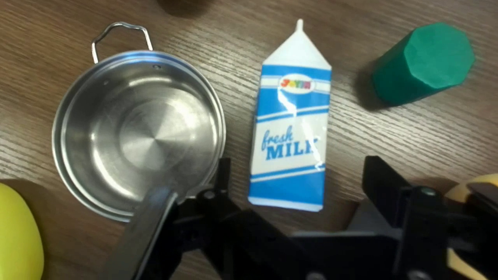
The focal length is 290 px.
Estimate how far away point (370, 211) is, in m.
0.189
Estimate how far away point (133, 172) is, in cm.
18.8
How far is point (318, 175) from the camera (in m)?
0.134
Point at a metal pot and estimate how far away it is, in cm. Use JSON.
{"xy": [141, 128], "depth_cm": 19.4}
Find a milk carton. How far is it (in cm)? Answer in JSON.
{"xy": [291, 139], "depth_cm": 13.6}
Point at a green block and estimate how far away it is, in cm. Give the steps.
Position in the image: (426, 64)
Edge pixels: (409, 33), (432, 94)
Size in the image = sqrt((432 - 409)^2 + (94 - 33)^2) = 65 px
Actual size: about 3.8 cm
Distance from the camera = focal length * actual size / size in the image = 290 * 3.8 / 65 = 17.0 cm
